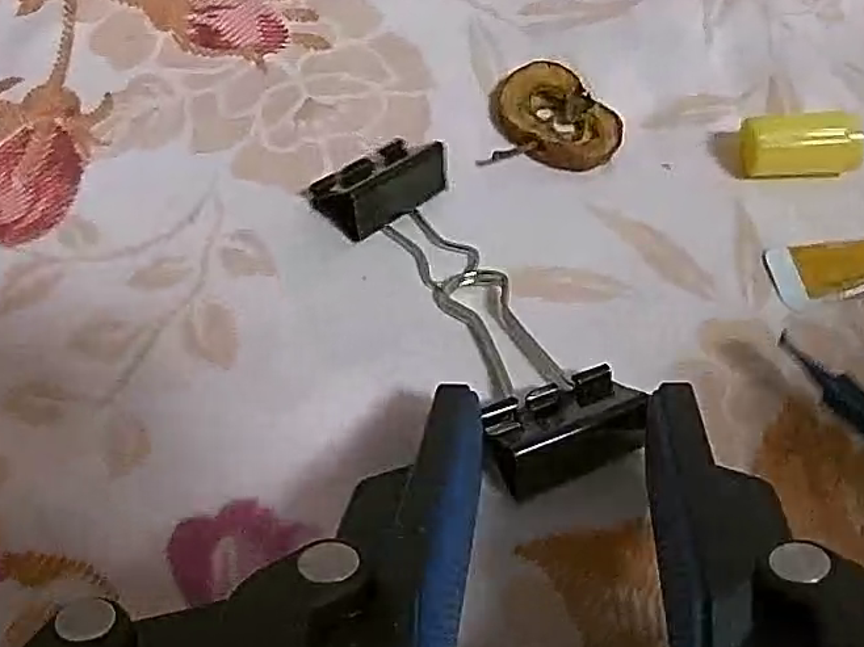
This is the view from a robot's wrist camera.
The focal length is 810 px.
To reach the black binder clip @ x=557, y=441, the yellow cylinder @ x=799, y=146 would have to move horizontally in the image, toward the left.
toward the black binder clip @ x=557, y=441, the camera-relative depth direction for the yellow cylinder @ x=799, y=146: closer
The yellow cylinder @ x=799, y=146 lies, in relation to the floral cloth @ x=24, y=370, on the right side of it in the image.
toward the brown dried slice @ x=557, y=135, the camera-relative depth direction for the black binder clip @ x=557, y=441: farther
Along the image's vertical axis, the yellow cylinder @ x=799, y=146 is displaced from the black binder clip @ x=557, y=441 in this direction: up.
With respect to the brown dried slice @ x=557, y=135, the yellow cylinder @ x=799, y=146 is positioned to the right in the frame.
